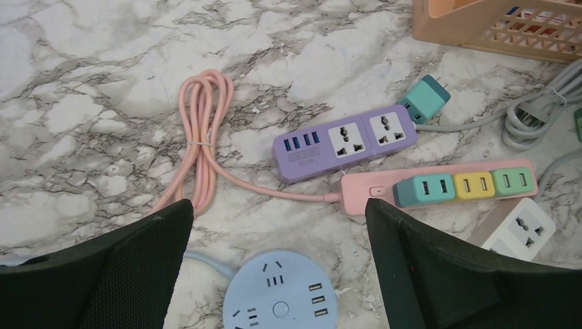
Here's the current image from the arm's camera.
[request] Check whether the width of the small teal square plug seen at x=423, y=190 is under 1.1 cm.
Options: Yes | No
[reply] No
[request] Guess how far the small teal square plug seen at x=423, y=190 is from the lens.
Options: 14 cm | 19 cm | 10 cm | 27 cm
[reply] 27 cm
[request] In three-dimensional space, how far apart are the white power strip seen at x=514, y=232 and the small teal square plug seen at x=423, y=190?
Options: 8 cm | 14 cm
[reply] 14 cm
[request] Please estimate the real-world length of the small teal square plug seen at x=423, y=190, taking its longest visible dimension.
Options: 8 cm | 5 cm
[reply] 5 cm
